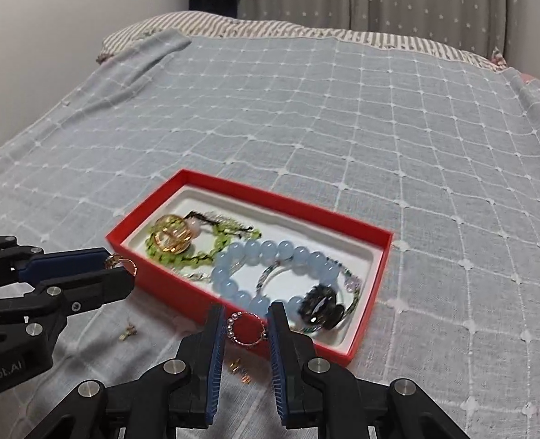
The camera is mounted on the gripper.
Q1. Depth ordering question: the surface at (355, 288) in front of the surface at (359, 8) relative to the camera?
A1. yes

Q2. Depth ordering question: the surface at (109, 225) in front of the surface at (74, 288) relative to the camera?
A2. no

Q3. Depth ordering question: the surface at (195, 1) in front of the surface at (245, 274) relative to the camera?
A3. no

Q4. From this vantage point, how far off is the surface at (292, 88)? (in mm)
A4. about 623 mm

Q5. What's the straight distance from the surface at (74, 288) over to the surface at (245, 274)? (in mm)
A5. about 106 mm

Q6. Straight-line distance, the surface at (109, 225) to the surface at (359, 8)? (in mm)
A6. about 2350 mm

